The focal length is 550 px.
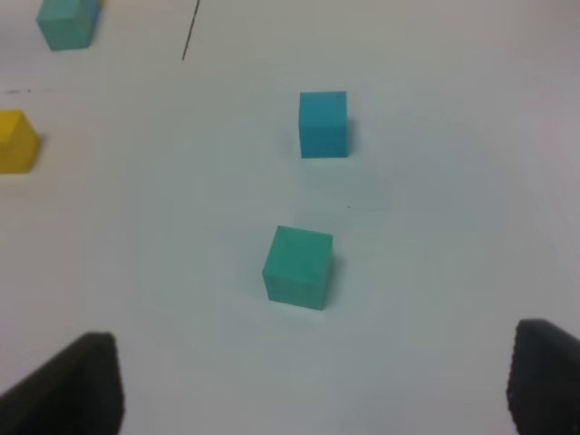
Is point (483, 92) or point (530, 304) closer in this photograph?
point (530, 304)

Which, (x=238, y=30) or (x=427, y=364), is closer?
(x=427, y=364)

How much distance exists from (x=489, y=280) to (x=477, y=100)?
0.198 m

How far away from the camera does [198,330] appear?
15.23 inches

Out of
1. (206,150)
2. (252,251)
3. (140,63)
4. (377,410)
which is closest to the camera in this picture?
(377,410)

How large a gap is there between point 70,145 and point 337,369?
0.318 m

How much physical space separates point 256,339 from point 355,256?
99mm

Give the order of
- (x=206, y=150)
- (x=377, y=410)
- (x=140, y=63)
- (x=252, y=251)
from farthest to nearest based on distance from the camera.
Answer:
(x=140, y=63)
(x=206, y=150)
(x=252, y=251)
(x=377, y=410)

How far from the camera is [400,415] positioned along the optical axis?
34.5 cm

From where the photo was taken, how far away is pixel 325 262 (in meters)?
0.366

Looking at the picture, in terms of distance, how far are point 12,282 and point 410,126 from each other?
35.3 centimetres

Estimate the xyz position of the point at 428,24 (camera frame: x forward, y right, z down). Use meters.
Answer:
(0.599, 0.146, -0.209)

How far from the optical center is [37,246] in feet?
1.437

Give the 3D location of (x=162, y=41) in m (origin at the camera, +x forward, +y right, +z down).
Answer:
(0.599, -0.139, -0.191)

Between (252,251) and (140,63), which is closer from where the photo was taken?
(252,251)

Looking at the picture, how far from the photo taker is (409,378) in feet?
1.179

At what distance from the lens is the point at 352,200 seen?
45.3 cm

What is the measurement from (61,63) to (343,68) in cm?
29.4

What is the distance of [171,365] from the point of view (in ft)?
1.219

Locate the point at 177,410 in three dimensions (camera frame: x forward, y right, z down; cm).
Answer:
(35.3, -7.3, 12.2)

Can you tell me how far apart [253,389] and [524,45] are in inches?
17.33

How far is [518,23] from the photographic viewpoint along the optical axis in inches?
23.31

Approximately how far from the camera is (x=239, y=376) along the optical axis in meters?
0.365
